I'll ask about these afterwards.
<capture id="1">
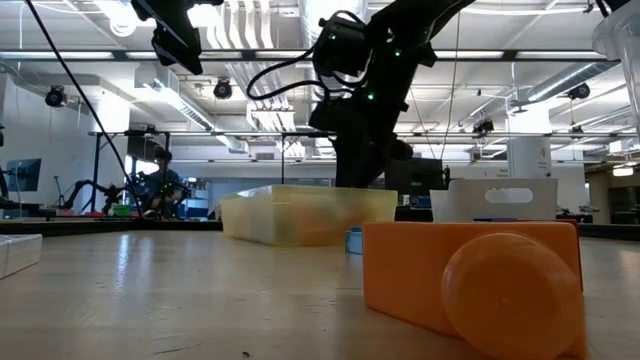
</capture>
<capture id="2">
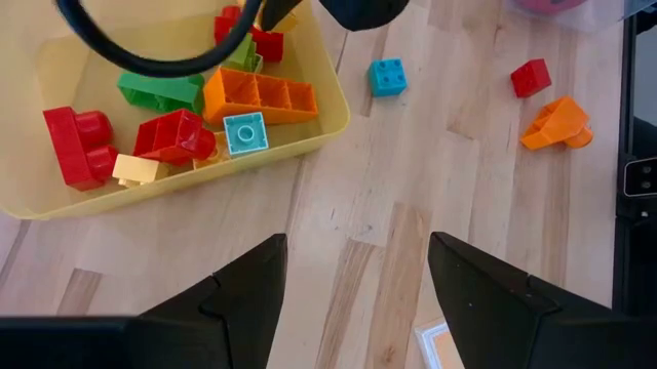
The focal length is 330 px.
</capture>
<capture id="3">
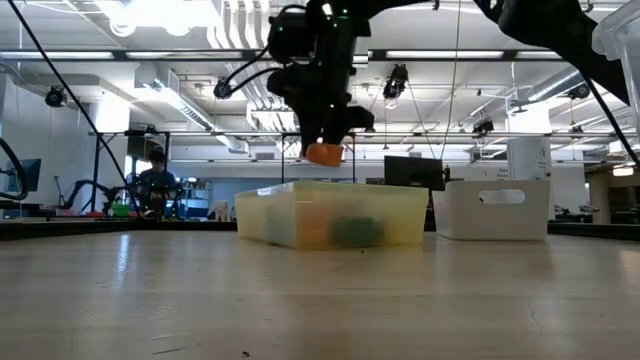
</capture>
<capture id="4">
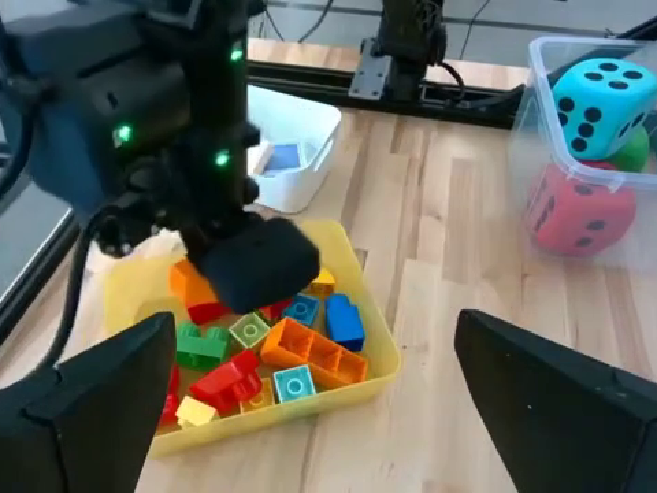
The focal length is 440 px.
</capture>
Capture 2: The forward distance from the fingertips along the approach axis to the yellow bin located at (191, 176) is 16 cm.
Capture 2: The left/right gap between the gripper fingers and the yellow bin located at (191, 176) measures 13 cm to the left.
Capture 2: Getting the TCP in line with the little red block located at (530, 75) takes 21 cm to the right and 5 cm up.
